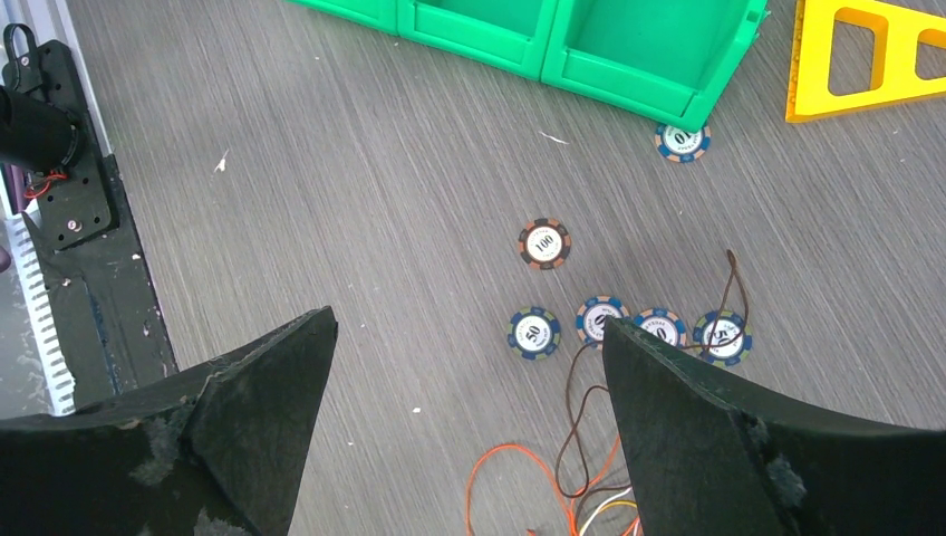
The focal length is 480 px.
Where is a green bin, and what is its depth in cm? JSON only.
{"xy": [645, 55], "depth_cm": 37.4}
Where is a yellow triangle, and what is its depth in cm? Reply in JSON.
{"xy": [905, 27], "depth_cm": 33.4}
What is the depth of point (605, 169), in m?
0.375
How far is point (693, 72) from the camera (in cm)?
36.6
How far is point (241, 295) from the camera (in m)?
0.417
